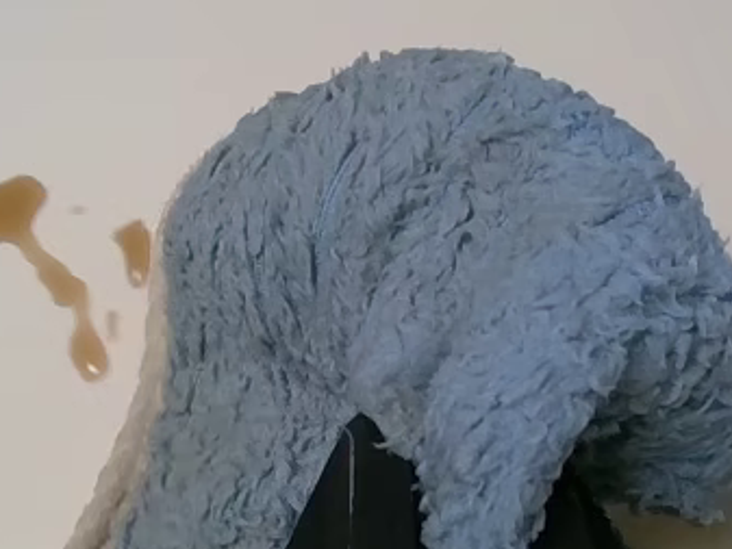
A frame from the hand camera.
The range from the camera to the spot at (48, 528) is 16 centimetres.
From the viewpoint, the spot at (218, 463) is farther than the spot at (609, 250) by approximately 2 centimetres.
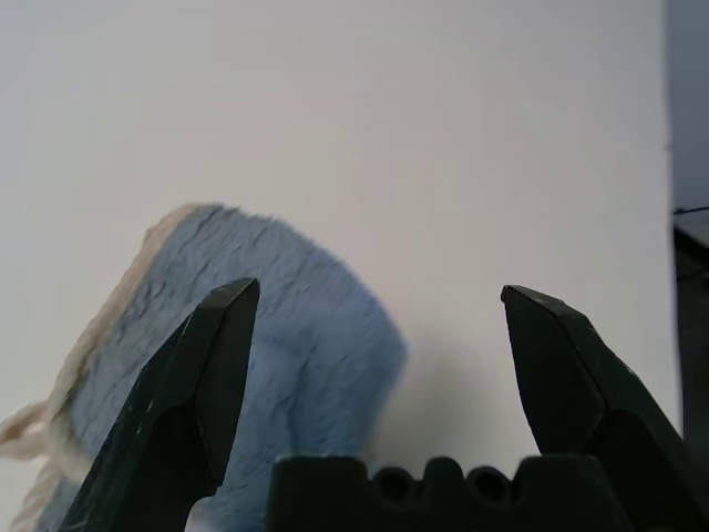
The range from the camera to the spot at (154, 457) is 7 centimetres.
